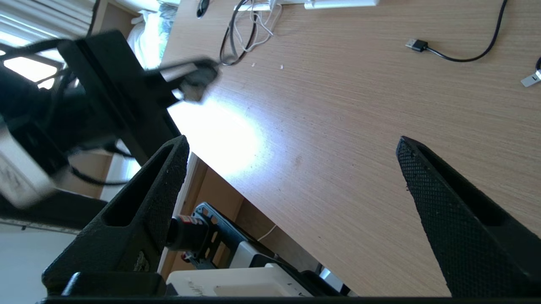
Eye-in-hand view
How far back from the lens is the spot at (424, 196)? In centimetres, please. 9.8 centimetres
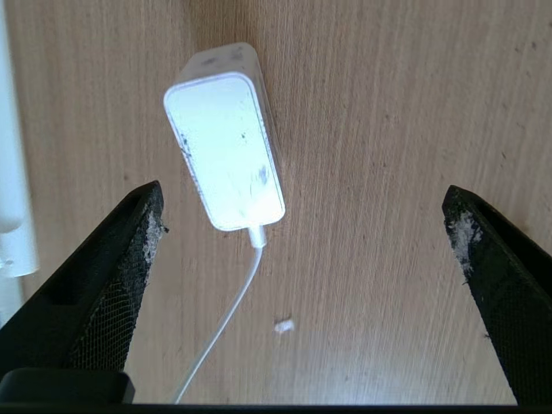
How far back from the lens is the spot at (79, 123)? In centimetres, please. 19.2 centimetres
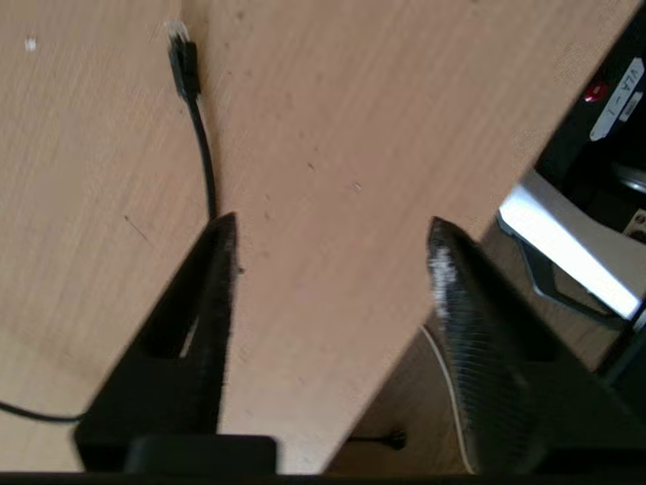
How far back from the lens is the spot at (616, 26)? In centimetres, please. 19.9 centimetres
